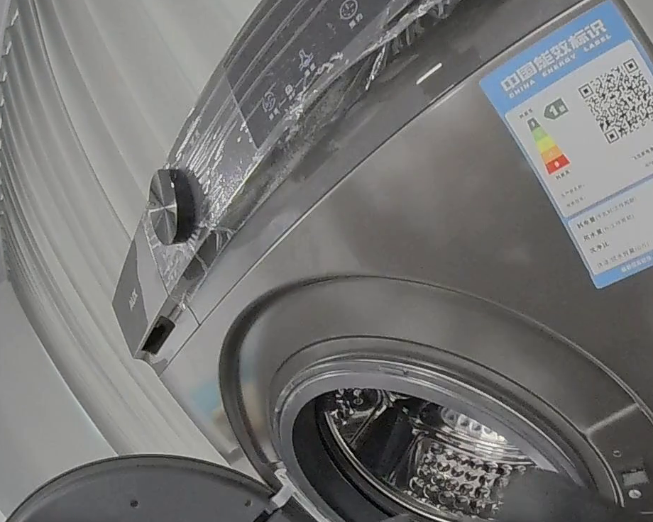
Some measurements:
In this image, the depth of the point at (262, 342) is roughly 0.32 meters.
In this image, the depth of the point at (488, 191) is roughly 0.16 meters.
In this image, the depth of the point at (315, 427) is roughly 0.39 meters.
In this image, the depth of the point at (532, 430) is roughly 0.19 meters.
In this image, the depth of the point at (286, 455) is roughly 0.38 meters.
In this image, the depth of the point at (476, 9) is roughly 0.14 meters.
